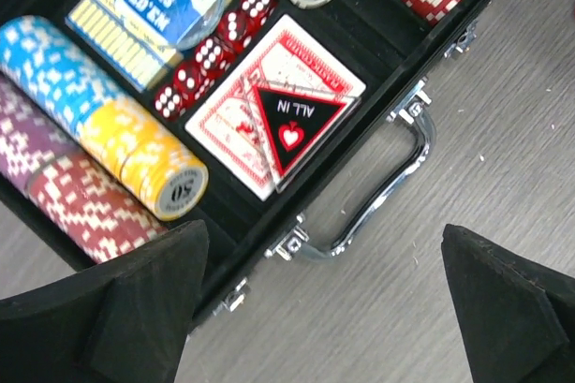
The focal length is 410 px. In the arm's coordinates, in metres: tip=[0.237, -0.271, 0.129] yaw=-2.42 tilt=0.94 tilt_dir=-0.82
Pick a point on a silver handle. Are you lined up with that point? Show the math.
Silver handle: at (293, 246)
Spot straight below the gripper: (331, 222)
Error right in the image ≈ -0.020 m
Error up in the image ≈ -0.013 m
Image right, in the arm's axes = (cos(yaw), sin(yaw)) = (cos(-2.42), sin(-2.42)) = (-0.751, -0.661)
Image up, in the arm's axes = (-sin(yaw), cos(yaw)) = (0.661, -0.751)
Move = error right * image right + error up * image up = -0.020 * (-0.751, -0.661) + (-0.013) * (0.661, -0.751) = (0.006, 0.023) m
Target = tip + move = (0.237, -0.271) + (0.006, 0.023) = (0.243, -0.248) m
Distance to move = sqrt(0.006^2 + 0.023^2) = 0.024 m
Lined up (within 0.02 m)? 0.024 >= 0.02, so no
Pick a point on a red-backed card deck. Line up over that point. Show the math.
Red-backed card deck: at (268, 116)
Spot straight below the gripper: (331, 222)
Error right in the image ≈ -0.035 m
Error up in the image ≈ 0.062 m
Image right, in the arm's axes = (cos(yaw), sin(yaw)) = (cos(-2.42), sin(-2.42)) = (-0.751, -0.661)
Image up, in the arm's axes = (-sin(yaw), cos(yaw)) = (0.661, -0.751)
Move = error right * image right + error up * image up = -0.035 * (-0.751, -0.661) + 0.062 * (0.661, -0.751) = (0.067, -0.023) m
Target = tip + move = (0.237, -0.271) + (0.067, -0.023) = (0.304, -0.294) m
Distance to move = sqrt(0.067^2 + (-0.023)^2) = 0.071 m
Lined up before the move (within 0.02 m)? 0.071 >= 0.02, so no
